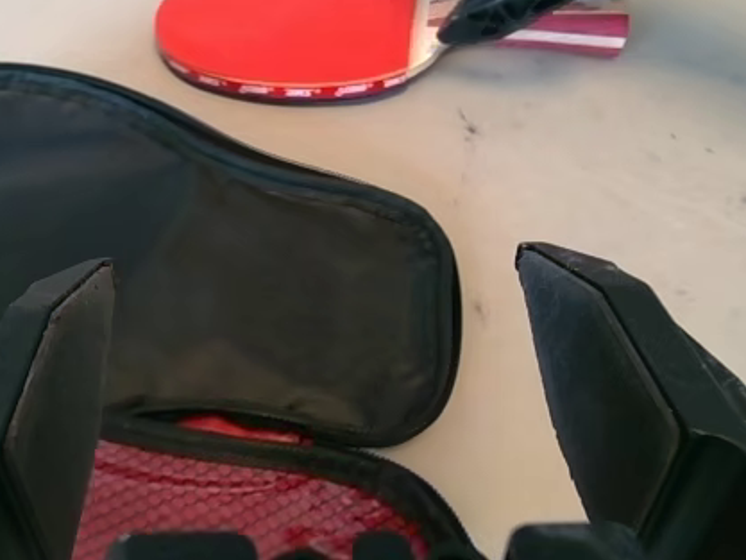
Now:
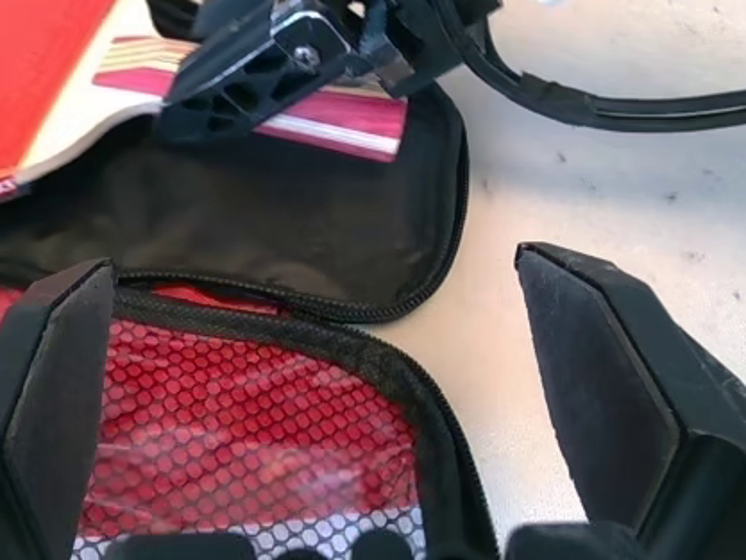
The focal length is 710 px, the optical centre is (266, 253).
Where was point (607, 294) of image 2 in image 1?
on the gripper
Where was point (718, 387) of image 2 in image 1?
on the gripper
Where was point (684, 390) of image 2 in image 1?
on the gripper
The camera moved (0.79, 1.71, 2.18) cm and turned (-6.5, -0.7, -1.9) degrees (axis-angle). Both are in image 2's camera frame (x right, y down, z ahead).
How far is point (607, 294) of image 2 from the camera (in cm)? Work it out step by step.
Same point in image 1: it moves with the camera, so can't triangulate
Depth ≈ 10.2 cm
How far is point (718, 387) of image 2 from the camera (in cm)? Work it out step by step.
Same point in image 1: it moves with the camera, so can't triangulate
Depth ≈ 8.4 cm
